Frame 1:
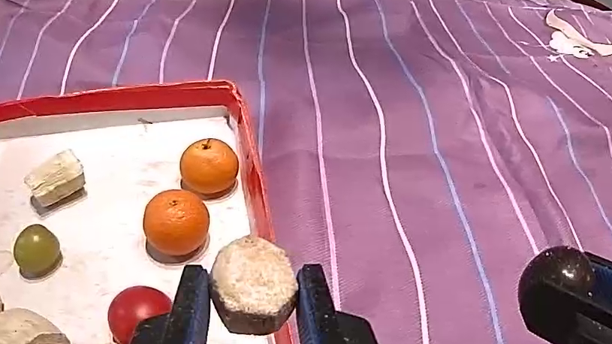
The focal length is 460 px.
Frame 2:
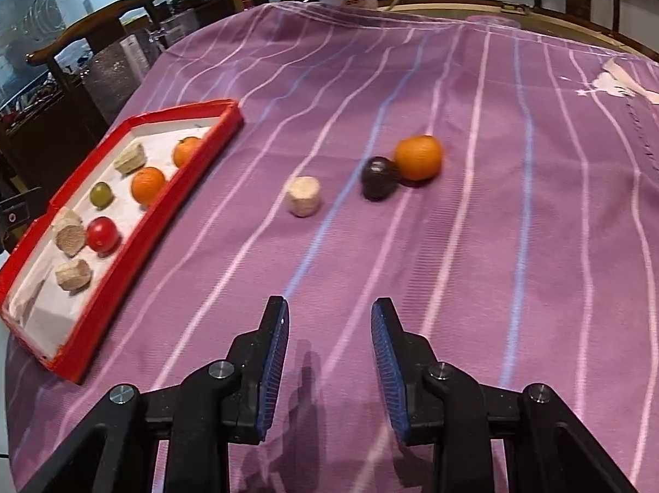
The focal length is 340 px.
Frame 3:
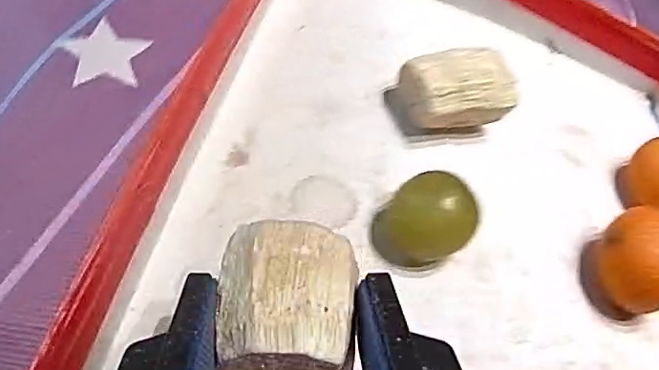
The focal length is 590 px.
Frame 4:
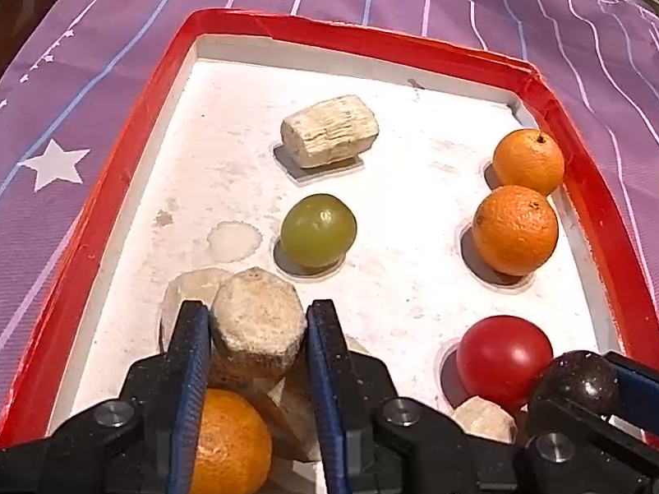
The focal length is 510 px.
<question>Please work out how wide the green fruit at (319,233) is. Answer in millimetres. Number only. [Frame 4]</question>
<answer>27</answer>
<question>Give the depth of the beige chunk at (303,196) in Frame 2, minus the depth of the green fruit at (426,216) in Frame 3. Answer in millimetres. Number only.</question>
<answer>61</answer>
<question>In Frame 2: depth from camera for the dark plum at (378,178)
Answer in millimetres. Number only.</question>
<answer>213</answer>
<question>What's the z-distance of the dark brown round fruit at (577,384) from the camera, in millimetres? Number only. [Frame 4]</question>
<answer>109</answer>
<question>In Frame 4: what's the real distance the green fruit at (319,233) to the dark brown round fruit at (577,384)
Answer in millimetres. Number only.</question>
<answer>99</answer>
